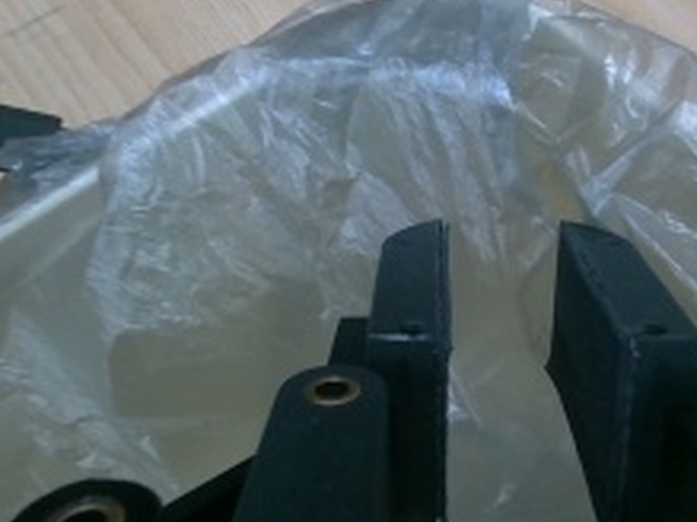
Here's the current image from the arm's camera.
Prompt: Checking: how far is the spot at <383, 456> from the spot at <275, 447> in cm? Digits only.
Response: 0.9

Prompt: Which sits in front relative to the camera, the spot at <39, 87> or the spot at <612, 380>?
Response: spot at <612, 380>

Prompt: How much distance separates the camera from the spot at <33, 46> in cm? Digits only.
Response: 31.4

